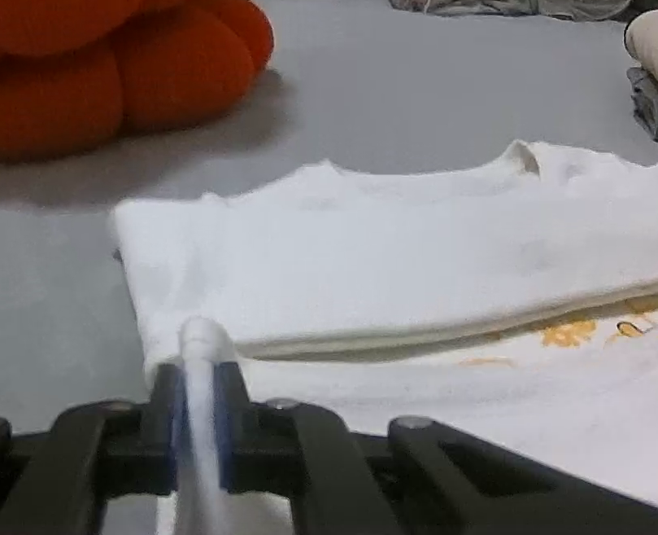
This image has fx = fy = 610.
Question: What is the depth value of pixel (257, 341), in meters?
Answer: 0.214 m

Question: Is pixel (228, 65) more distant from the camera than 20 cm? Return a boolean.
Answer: true

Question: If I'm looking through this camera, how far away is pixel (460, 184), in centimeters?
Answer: 36.4 cm

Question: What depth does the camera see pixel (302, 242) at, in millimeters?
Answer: 275 mm

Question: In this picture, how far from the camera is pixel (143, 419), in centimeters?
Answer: 10.5 cm

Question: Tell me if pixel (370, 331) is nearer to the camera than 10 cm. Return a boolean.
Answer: false

